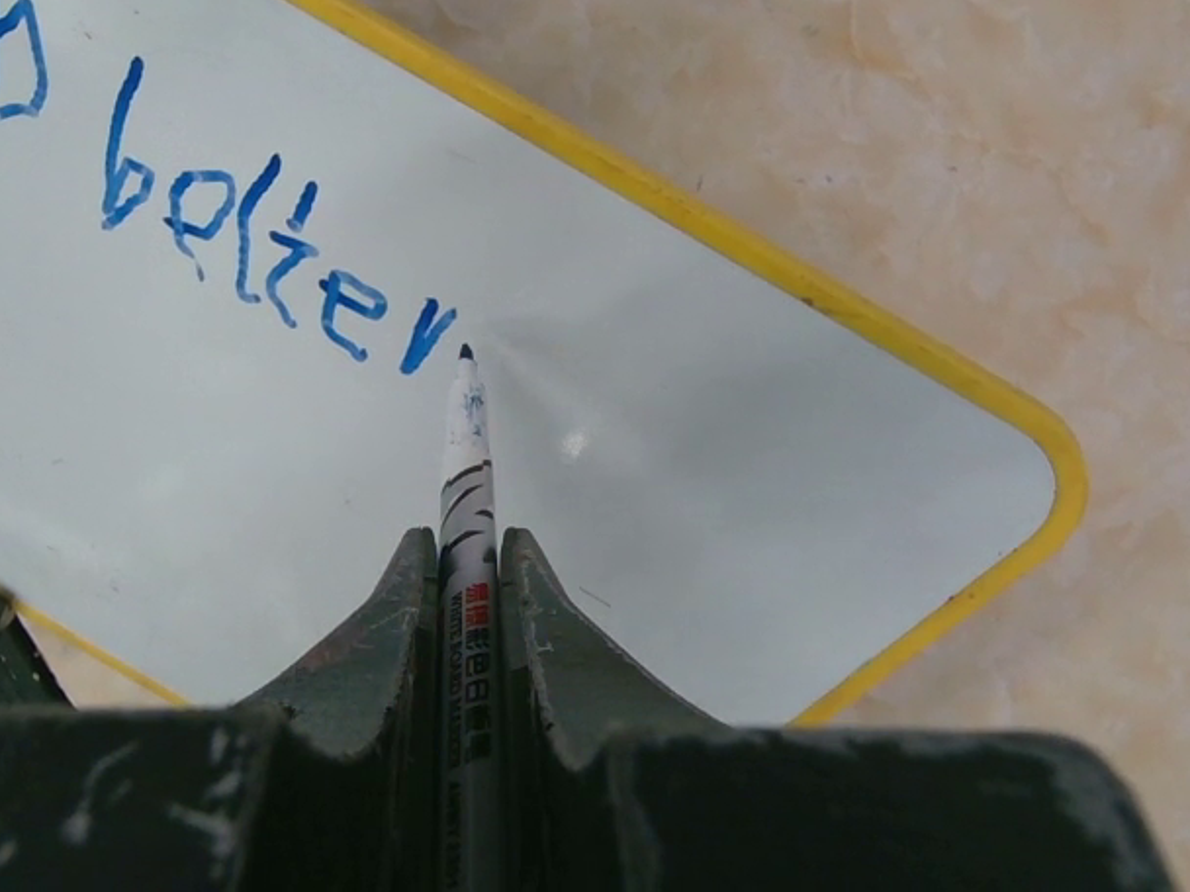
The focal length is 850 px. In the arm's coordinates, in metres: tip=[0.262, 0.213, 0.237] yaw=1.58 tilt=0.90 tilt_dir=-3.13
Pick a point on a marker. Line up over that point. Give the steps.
Marker: pixel (480, 773)
Spot straight below the gripper: (487, 492)
Error right in the picture ≈ 0.001 m
Error up in the picture ≈ -0.021 m
Picture right, in the arm's axes = (cos(yaw), sin(yaw)) = (cos(1.58), sin(1.58)) = (-0.009, 1.000)
Picture up, in the arm's axes = (-sin(yaw), cos(yaw)) = (-1.000, -0.009)
Move = error right × picture right + error up × picture up = 0.001 × (-0.009, 1.000) + (-0.021) × (-1.000, -0.009) = (0.021, 0.001) m
New position = tip + move = (0.262, 0.213) + (0.021, 0.001) = (0.283, 0.214) m
Length of the move = √(0.021² + 0.001²) = 0.021 m
Lined up already (within 0.02 m)? 0.021 ≥ 0.02, so no
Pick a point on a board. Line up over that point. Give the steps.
Board: pixel (157, 212)
Spot straight below the gripper: (487, 492)
Error right in the picture ≈ -0.083 m
Error up in the picture ≈ 0.076 m
Picture right, in the arm's axes = (cos(yaw), sin(yaw)) = (cos(1.58), sin(1.58)) = (-0.009, 1.000)
Picture up, in the arm's axes = (-sin(yaw), cos(yaw)) = (-1.000, -0.009)
Move = error right × picture right + error up × picture up = -0.083 × (-0.009, 1.000) + 0.076 × (-1.000, -0.009) = (-0.075, -0.084) m
New position = tip + move = (0.262, 0.213) + (-0.075, -0.084) = (0.187, 0.129) m
Length of the move = √((-0.075)² + (-0.084)²) = 0.113 m
Lined up already (within 0.02 m)? 0.113 ≥ 0.02, so no
